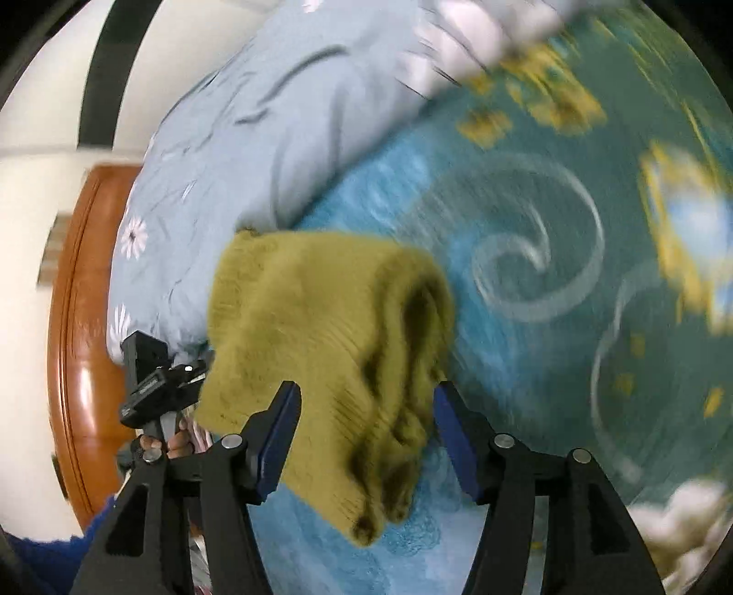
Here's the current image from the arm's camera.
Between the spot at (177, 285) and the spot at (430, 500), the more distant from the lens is the spot at (177, 285).
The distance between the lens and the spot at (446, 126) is 13.8 cm.
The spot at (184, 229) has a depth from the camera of 68.4 cm.
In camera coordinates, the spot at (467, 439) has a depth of 7.6 cm.
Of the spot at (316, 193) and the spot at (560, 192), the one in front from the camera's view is the spot at (560, 192).
